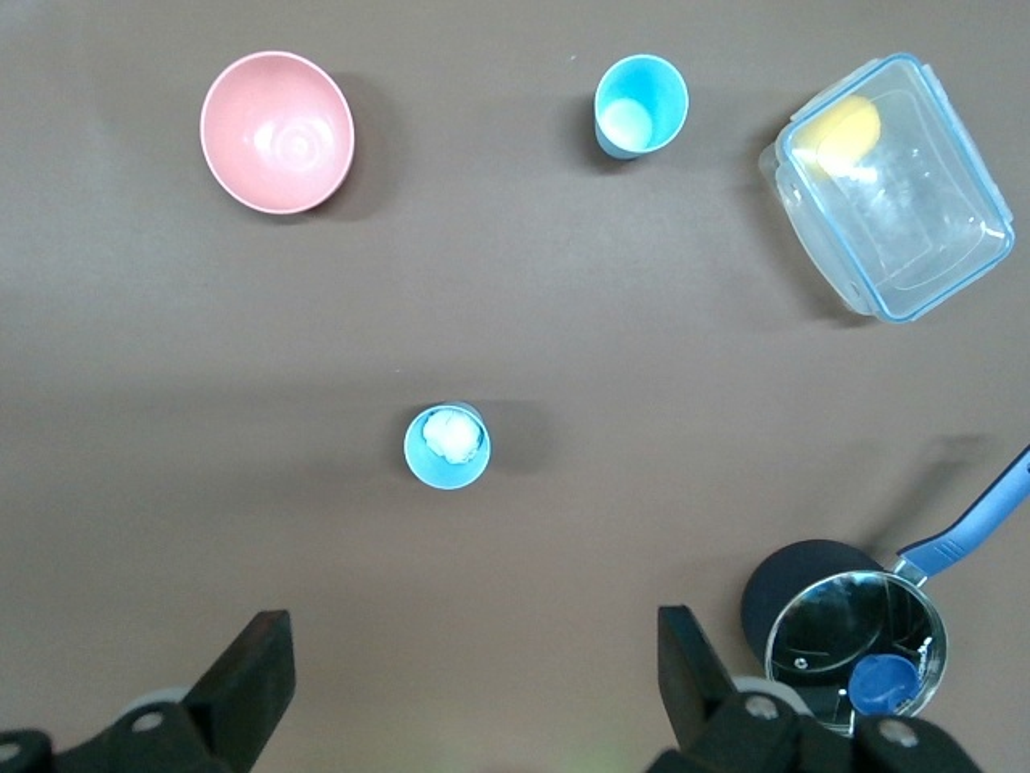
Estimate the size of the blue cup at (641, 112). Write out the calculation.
Real size: about 8.4 cm
Edge pixels: (641, 55), (641, 153)
Apparent size = 153 - 55 = 98 px
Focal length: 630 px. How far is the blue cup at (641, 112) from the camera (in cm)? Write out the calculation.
Depth = focal length * real size / apparent size = 630 * 8.4 / 98 = 54.0 cm
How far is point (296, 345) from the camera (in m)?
0.623
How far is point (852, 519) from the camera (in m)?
0.648
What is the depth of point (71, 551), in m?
0.663
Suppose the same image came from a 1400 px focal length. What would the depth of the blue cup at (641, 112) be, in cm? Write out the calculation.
Depth = focal length * real size / apparent size = 1400 * 8.4 / 98 = 120.0 cm
